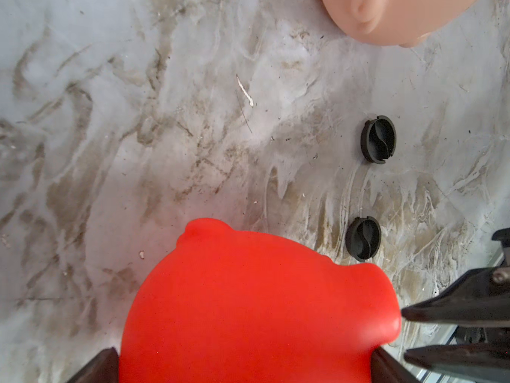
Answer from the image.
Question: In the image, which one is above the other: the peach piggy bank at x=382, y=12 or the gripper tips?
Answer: the peach piggy bank at x=382, y=12

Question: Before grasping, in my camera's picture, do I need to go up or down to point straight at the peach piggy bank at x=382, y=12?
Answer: up

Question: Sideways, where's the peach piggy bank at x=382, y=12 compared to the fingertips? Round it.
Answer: right 7 centimetres

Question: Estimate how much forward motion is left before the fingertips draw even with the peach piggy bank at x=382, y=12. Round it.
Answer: 10 centimetres

